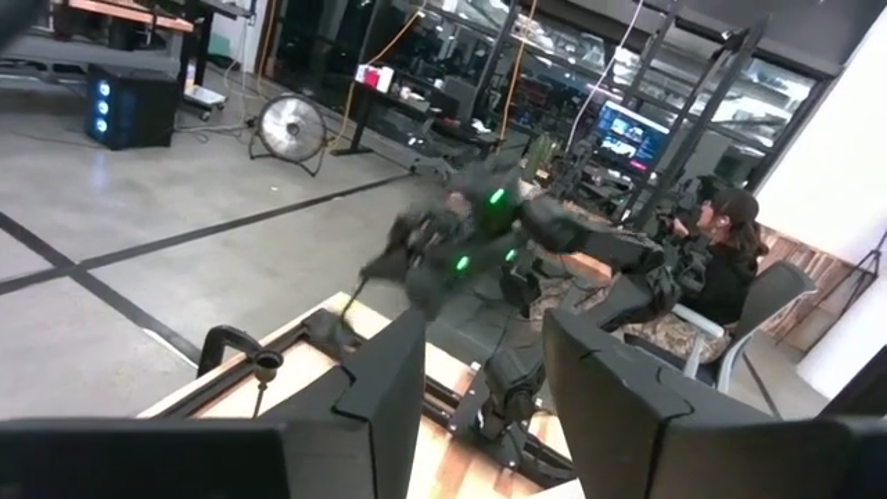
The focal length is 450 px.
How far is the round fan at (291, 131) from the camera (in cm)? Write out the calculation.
Physical size: about 60.5 cm
Endpoints: (255, 121), (326, 141)
Size in the image = sqrt((326 - 255)^2 + (141 - 121)^2) = 74 px
Depth = focal length * physical size / size in the image = 450 * 60.5 / 74 = 367.9 cm
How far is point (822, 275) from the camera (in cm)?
429.3
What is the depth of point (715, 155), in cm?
434.9
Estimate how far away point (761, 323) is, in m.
2.026
